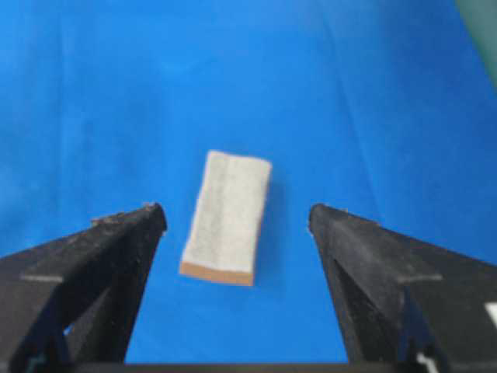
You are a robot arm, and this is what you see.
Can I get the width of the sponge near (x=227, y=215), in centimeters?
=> 5.4cm
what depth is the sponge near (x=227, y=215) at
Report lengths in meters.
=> 0.412m
